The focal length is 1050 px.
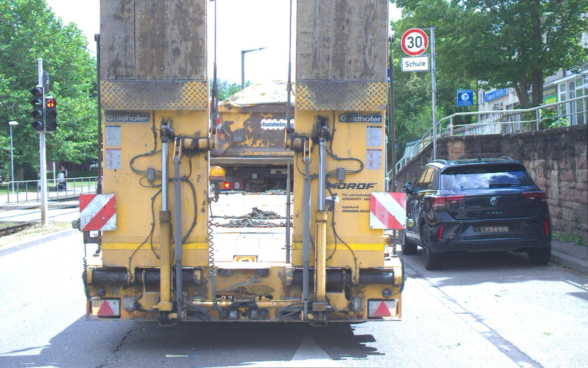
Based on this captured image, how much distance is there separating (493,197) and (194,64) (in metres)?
7.28

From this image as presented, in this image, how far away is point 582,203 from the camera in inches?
663

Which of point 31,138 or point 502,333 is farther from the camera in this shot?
point 31,138

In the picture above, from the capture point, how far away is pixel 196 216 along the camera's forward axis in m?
8.24

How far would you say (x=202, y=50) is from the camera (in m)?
8.07

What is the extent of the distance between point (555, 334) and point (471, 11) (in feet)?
62.0

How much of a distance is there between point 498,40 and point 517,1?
1301mm

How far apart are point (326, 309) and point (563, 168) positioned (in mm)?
10802

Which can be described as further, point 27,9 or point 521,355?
point 27,9

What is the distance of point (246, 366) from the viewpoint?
8158 mm

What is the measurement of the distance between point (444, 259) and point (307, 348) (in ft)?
20.8

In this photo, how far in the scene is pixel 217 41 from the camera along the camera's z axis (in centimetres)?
805

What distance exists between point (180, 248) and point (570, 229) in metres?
11.0

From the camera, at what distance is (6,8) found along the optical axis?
6421 centimetres

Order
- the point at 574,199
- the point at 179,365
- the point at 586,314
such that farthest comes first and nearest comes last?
the point at 574,199, the point at 586,314, the point at 179,365

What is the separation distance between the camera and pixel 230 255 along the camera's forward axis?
8797mm

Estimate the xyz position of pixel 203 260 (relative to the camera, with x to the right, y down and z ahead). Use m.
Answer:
(-0.70, 0.62, 8.26)

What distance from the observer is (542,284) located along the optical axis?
1307 cm

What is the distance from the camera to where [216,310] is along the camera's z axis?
27.5 ft

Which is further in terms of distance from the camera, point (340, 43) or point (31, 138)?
point (31, 138)

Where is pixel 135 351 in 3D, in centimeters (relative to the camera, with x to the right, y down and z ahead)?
(-128, 139, 858)

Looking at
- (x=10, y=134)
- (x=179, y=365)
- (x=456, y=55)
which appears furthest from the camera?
(x=10, y=134)

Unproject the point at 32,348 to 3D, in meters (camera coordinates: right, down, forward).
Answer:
(-2.19, 1.41, 8.86)
